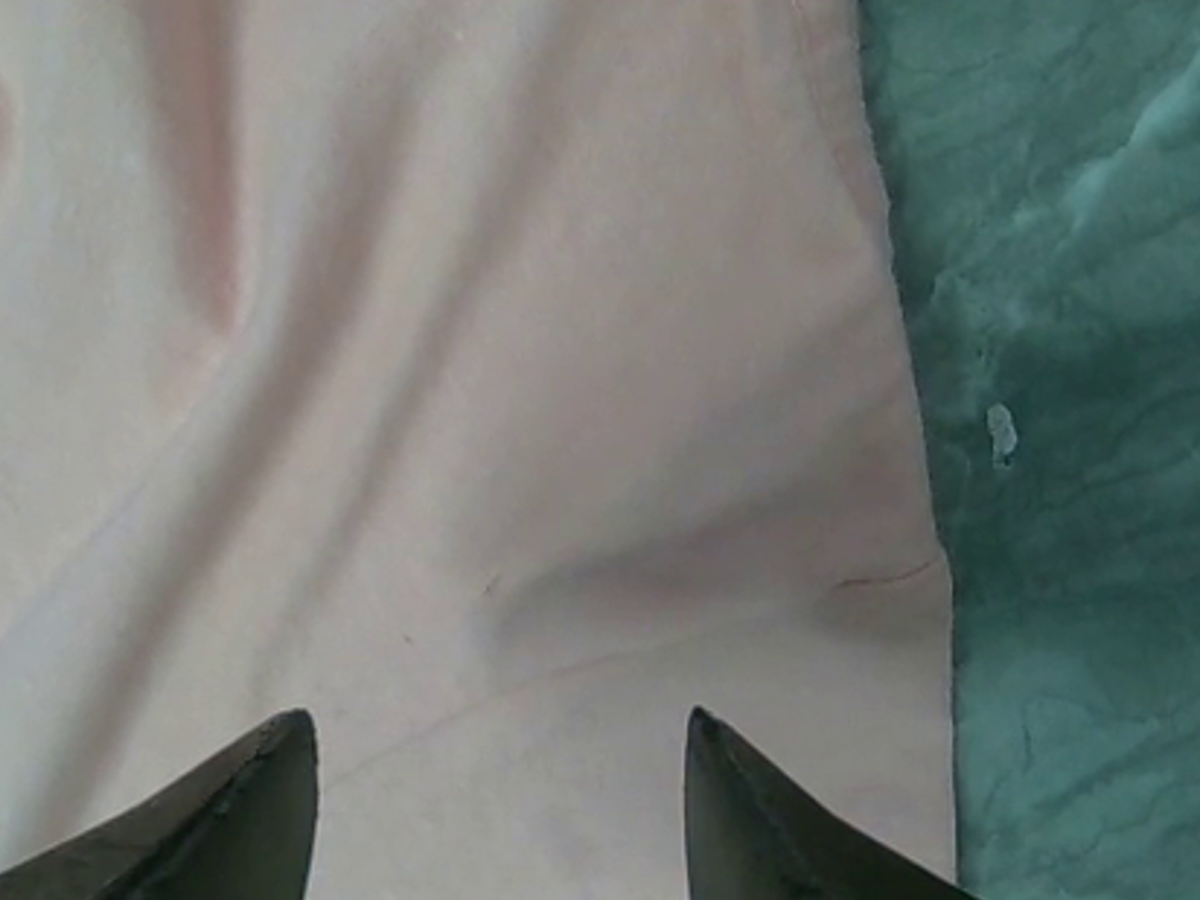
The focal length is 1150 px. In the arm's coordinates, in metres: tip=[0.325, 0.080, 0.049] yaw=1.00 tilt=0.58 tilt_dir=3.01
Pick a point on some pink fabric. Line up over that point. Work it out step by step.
Pink fabric: pixel (147, 330)
Spot straight below the gripper: (571, 636)
Offset right in the picture ~ -0.069 m
Offset up in the picture ~ 0.047 m
Picture right, in the arm's axes = (cos(yaw), sin(yaw)) = (cos(1.00), sin(1.00)) = (0.540, 0.841)
Picture up, in the arm's axes = (-sin(yaw), cos(yaw)) = (-0.841, 0.540)
Move = offset right * picture right + offset up * picture up = -0.069 * (0.540, 0.841) + 0.047 * (-0.841, 0.540) = (-0.077, -0.033) m
Goal = tip + move = (0.325, 0.080) + (-0.077, -0.033) = (0.248, 0.047) m
Length of the move = sqrt((-0.077)**2 + (-0.033)**2) = 0.084 m
Lined up before the move (within 0.02 m)? 0.084 >= 0.02, so no
